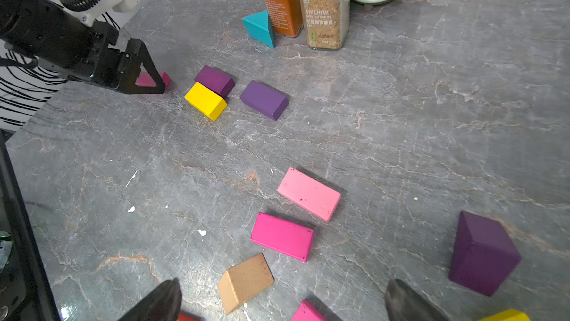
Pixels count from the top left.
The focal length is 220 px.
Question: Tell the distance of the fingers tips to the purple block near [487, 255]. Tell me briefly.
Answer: approx 163 mm

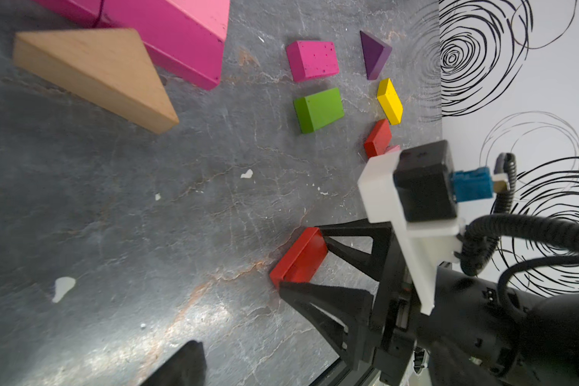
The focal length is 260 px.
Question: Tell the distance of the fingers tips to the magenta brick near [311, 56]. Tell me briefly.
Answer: approx 224 mm

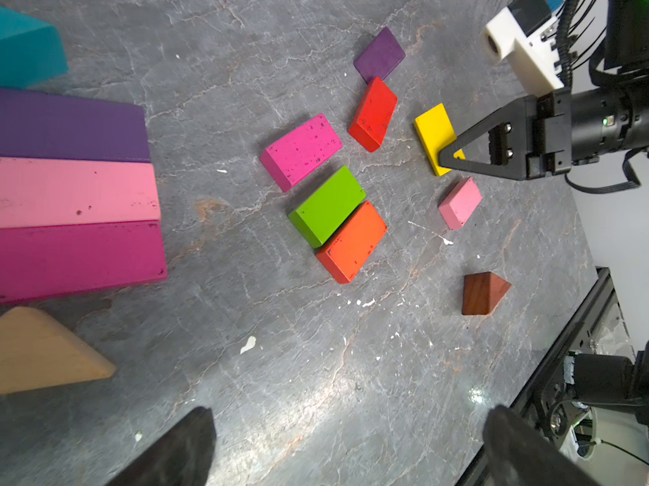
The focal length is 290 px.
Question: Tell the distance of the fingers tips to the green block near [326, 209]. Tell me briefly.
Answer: approx 141 mm

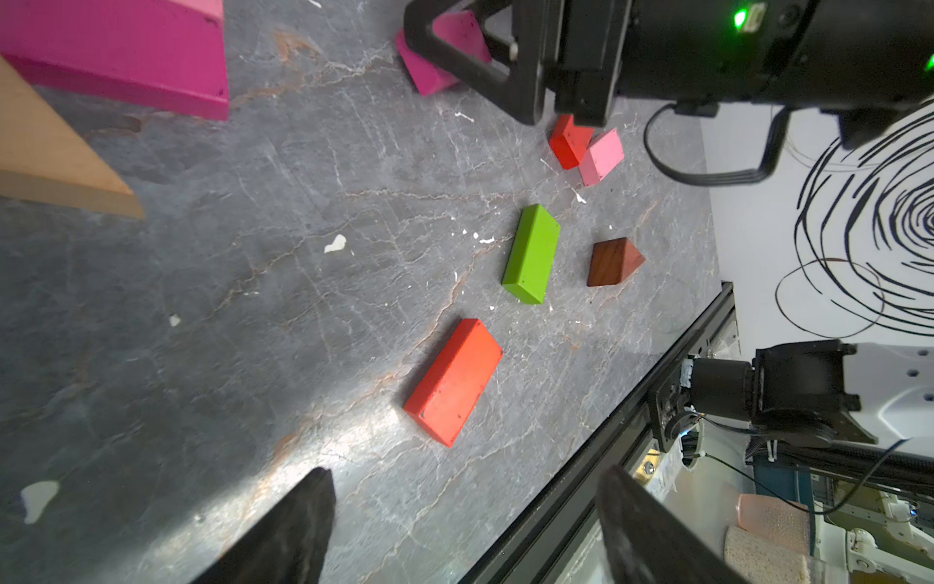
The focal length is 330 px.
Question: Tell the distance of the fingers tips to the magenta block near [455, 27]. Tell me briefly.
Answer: approx 212 mm

